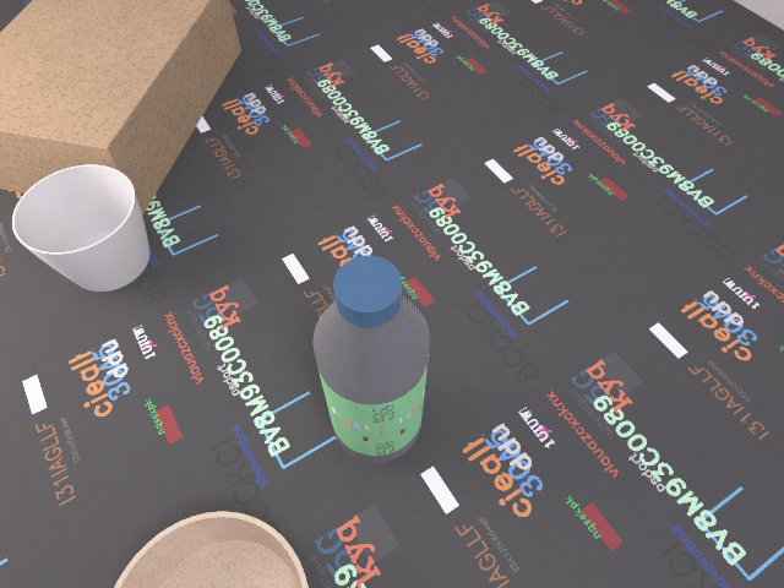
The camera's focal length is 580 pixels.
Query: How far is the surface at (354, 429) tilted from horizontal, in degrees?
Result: 90
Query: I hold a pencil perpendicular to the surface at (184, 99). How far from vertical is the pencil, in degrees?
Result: 90
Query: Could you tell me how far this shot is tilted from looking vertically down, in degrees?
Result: 33
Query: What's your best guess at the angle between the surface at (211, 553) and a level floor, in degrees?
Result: 1
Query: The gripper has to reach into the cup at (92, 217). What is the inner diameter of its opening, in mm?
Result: 81
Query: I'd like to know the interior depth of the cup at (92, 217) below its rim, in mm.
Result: 60
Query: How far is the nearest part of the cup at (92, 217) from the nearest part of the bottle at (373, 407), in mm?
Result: 181
